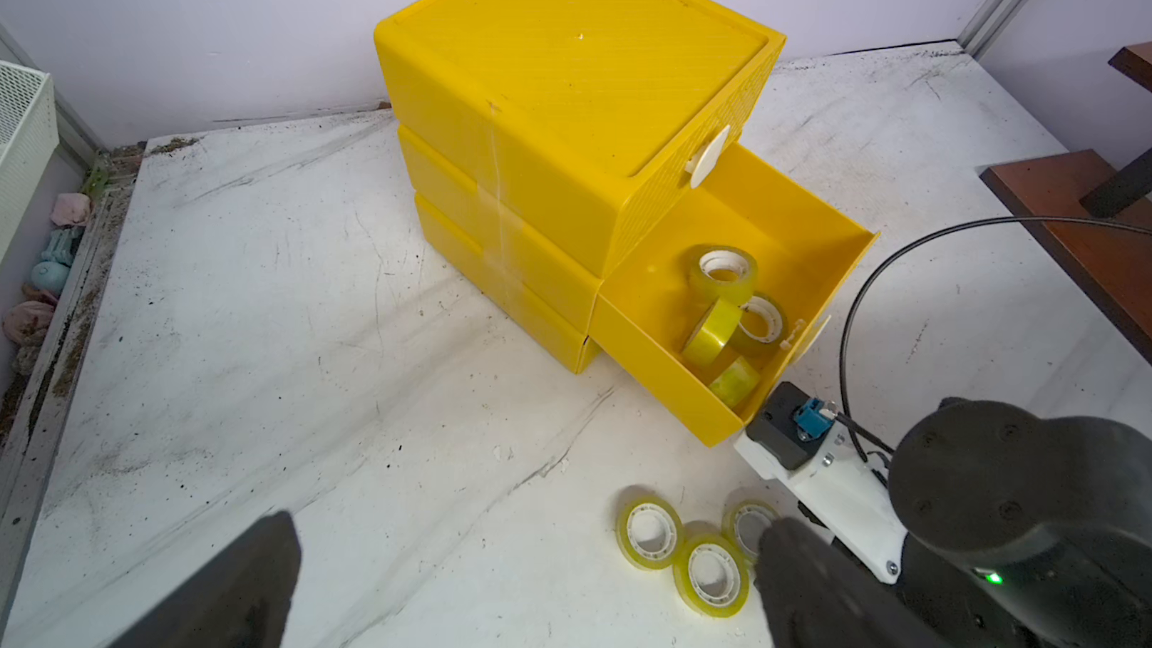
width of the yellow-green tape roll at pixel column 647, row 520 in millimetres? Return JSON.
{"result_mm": 49}

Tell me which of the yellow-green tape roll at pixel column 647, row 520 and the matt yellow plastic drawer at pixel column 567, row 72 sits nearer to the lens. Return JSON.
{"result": "matt yellow plastic drawer"}

